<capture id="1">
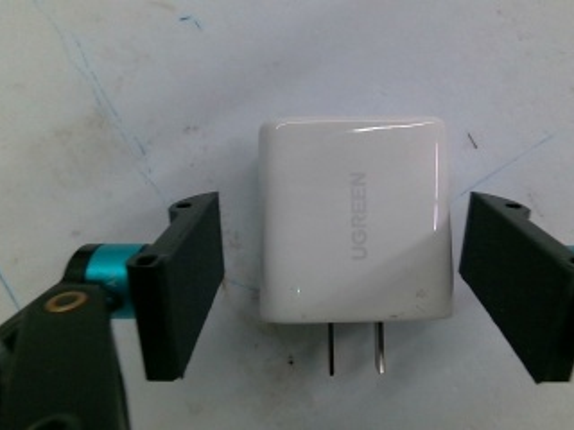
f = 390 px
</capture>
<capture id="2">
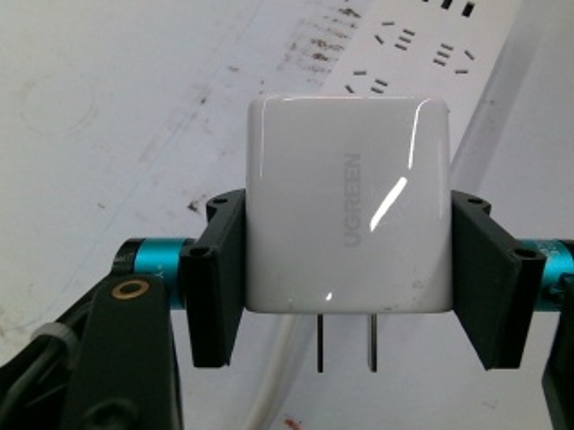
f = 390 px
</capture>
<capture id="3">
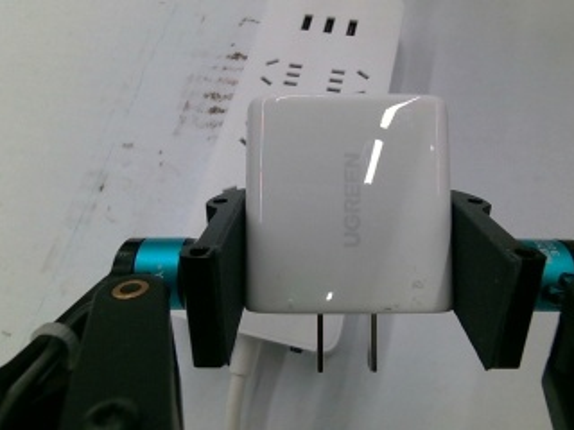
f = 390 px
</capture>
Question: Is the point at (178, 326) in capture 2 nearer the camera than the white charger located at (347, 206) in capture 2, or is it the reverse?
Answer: the white charger located at (347, 206) in capture 2

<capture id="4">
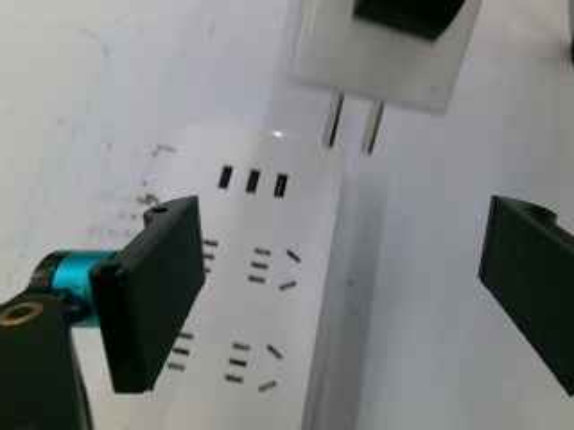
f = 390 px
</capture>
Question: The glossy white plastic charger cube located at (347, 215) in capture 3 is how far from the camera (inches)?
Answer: ~3.0 in

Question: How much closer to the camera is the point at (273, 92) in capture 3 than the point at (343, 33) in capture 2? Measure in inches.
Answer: 2.2 in

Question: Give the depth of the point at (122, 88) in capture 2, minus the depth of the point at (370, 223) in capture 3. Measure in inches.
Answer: 7.8 in

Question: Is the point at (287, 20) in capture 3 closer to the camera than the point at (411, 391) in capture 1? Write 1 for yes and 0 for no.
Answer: 0

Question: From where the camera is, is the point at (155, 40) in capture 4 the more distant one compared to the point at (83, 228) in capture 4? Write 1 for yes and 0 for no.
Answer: 1

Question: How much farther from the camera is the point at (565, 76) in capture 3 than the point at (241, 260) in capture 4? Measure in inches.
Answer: 2.2 in

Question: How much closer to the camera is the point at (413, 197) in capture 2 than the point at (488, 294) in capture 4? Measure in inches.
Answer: 4.5 in

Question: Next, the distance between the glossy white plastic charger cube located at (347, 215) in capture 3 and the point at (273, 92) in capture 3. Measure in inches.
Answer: ~6.4 in

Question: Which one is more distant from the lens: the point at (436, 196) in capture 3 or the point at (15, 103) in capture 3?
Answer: the point at (15, 103) in capture 3

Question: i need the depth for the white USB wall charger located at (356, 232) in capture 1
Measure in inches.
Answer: ~3.8 in

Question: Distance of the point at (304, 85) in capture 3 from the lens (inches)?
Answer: ~8.7 in

